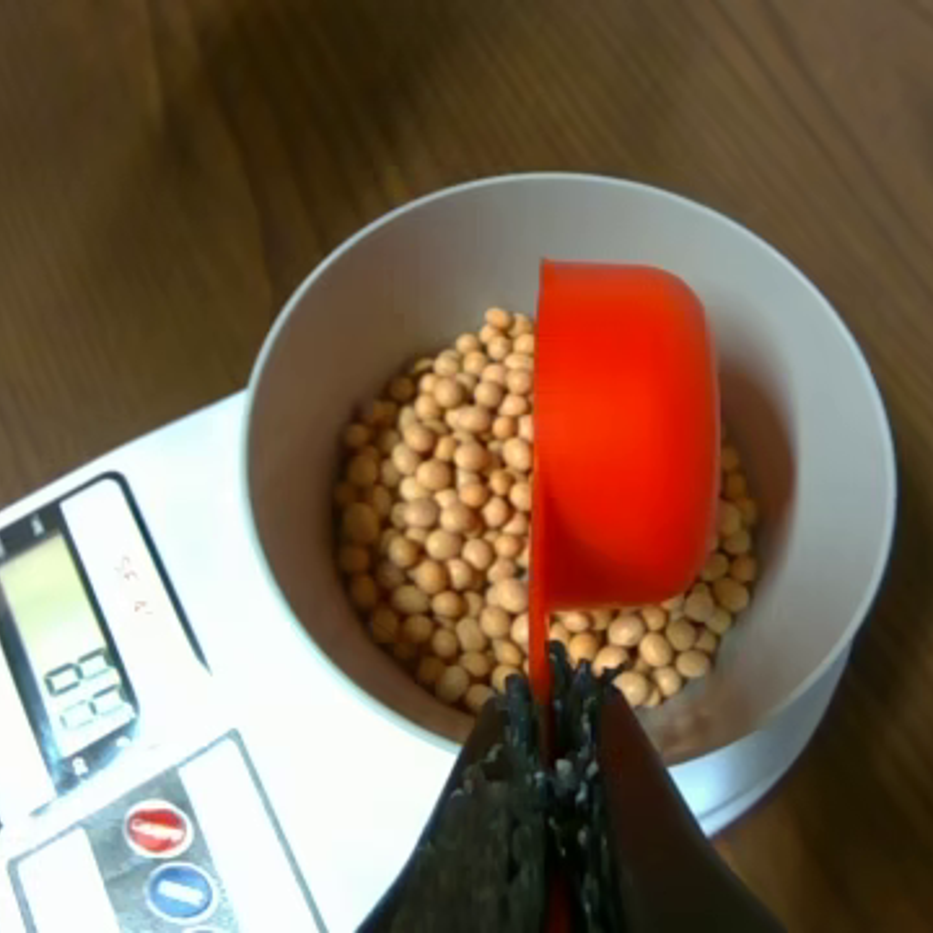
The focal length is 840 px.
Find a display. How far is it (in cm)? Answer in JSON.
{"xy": [86, 708], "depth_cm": 19.3}
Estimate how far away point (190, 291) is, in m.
0.261
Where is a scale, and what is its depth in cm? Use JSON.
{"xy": [195, 789], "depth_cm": 18.6}
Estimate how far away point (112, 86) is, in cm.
29.3
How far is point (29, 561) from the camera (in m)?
0.206
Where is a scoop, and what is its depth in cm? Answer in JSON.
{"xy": [628, 428], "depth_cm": 12.6}
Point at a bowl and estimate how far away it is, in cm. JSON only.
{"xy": [439, 263], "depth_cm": 18.4}
